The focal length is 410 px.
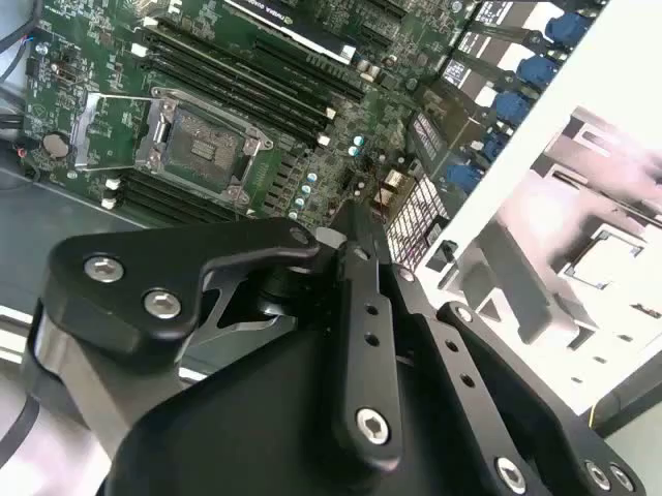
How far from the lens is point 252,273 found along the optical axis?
10.8 centimetres

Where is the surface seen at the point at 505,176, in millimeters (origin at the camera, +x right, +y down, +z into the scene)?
(82, -32, 191)

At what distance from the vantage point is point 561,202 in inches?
14.67

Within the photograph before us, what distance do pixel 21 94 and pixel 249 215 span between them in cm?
21.3

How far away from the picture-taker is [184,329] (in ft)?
0.23

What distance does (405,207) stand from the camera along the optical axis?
318 mm

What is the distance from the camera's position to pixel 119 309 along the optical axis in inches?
2.68

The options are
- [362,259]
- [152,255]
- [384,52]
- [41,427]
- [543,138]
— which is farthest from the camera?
[41,427]

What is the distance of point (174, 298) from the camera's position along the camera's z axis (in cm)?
7.6

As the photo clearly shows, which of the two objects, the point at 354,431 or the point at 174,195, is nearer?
the point at 354,431

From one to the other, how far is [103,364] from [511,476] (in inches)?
2.77

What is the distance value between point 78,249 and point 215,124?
278 millimetres

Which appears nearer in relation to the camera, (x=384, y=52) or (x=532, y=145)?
(x=532, y=145)

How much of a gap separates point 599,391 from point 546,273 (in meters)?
0.22

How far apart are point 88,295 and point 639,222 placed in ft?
1.43

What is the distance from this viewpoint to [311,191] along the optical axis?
1.188 ft

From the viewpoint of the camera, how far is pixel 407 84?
0.31 m

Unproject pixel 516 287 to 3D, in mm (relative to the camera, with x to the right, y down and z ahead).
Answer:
(148, 34, 322)

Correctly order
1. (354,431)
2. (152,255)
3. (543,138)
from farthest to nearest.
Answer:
1. (543,138)
2. (152,255)
3. (354,431)

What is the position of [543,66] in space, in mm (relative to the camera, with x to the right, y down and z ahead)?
(99, -83, 188)

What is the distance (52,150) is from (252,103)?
0.18m

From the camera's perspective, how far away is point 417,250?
0.25 m
